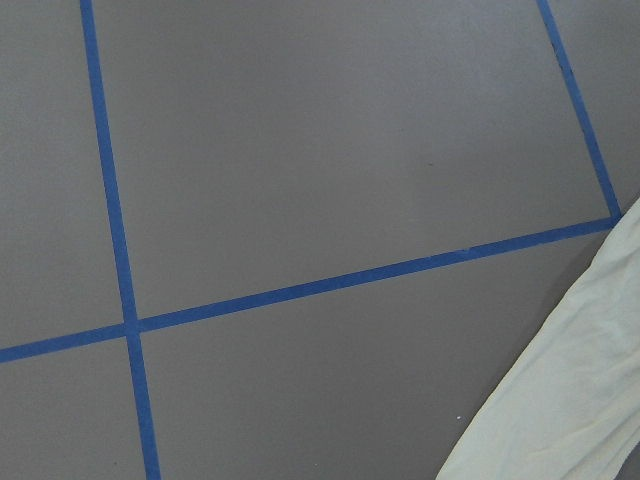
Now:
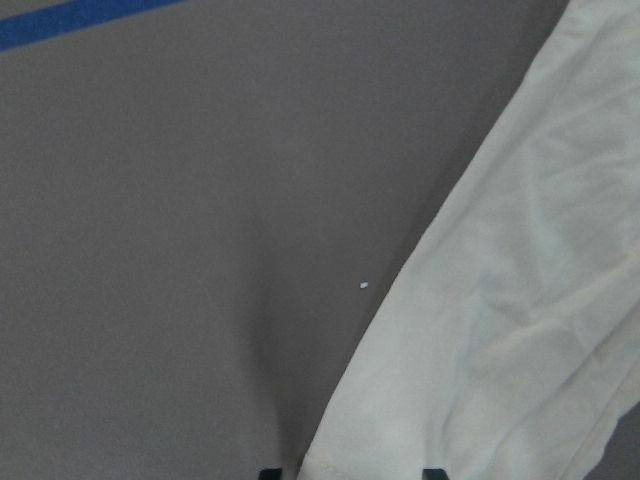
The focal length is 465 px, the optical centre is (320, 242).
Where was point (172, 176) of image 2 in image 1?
[377, 355]
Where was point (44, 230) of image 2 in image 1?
[322, 373]
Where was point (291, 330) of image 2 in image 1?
[423, 434]
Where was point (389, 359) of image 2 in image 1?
[469, 456]
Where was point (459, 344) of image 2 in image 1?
[504, 454]
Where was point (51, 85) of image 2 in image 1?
[332, 310]
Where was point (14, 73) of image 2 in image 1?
[318, 304]
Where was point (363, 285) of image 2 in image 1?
[458, 418]
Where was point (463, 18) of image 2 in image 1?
[514, 293]
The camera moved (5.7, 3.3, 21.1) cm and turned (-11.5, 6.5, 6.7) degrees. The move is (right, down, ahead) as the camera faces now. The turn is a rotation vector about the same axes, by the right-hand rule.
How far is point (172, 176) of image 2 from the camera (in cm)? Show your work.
Match in image 1: (377, 355)
Lens distortion: small
Without the rotation = (377, 355) rotated by (11.5, -6.5, -6.7) degrees = (330, 255)
Shift in x = 330 - 172 = 158 px
Pixels from centre = 330 - 320 = 10 px
Depth = (focal length · move right - pixels from centre · move ahead) / shift = (465 · 5.7 - 10 · 21.1) / 158 = (2650.5 - 211) / 158 = 2439.5 / 158 = 15.4 cm
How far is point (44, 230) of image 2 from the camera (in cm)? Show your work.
Match in image 1: (322, 373)
Lens distortion: small
Without the rotation = (322, 373) rotated by (11.5, -6.5, -6.7) degrees = (279, 279)
Shift in x = 279 - 44 = 235 px
Pixels from centre = 279 - 320 = -41 px
Depth = (focal length · move right - pixels from centre · move ahead) / shift = (465 · 5.7 - (-41) · 21.1) / 235 = (2650.5 - (-865.1)) / 235 = 3515.6 / 235 = 15.0 cm
